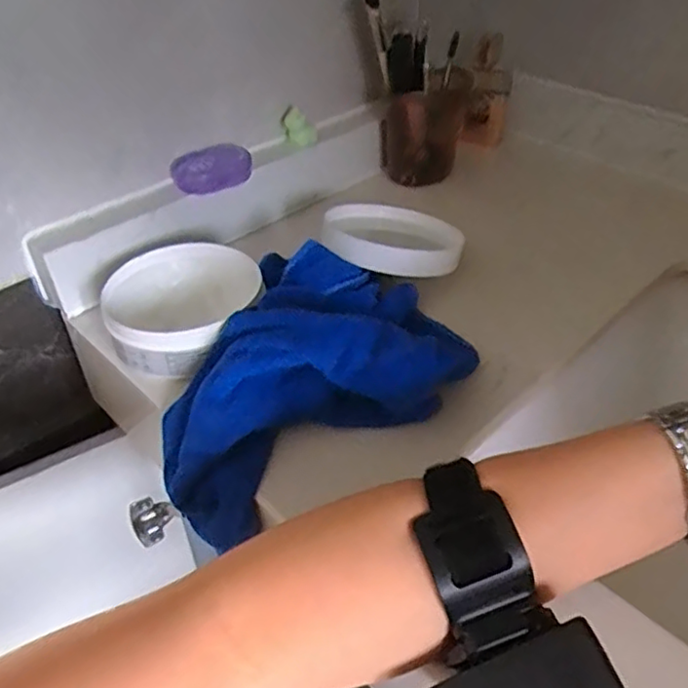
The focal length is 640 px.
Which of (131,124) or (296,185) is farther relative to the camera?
(296,185)

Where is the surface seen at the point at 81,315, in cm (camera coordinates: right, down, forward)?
(-18.5, -2.0, 45.3)

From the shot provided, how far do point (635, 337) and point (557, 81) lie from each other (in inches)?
10.99

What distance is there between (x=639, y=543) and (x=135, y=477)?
1.363 ft

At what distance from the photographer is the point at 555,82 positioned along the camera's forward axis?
2.023 feet

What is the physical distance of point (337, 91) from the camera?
582 mm

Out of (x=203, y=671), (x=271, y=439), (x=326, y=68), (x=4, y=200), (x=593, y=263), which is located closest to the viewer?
(x=203, y=671)

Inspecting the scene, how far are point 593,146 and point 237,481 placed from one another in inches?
18.32

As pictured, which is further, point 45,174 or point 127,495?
point 127,495

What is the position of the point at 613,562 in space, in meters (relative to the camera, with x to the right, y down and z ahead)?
(0.105, 0.086, 0.251)

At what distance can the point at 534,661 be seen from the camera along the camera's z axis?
0.232m

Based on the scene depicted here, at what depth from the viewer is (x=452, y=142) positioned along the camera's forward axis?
58.5 cm

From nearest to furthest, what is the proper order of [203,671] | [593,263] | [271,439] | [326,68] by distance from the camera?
[203,671], [271,439], [593,263], [326,68]

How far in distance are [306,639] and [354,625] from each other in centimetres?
1.9

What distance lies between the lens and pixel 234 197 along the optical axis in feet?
1.624

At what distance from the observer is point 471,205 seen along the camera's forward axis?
0.567 meters

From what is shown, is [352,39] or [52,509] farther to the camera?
[352,39]

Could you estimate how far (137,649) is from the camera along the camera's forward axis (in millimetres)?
218

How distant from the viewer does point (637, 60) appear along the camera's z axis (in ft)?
1.907

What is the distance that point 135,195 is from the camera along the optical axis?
47.7 cm

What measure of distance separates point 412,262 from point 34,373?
11.75 inches

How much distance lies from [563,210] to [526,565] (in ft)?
1.412

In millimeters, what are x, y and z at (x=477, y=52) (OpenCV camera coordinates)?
(126, -277, 609)
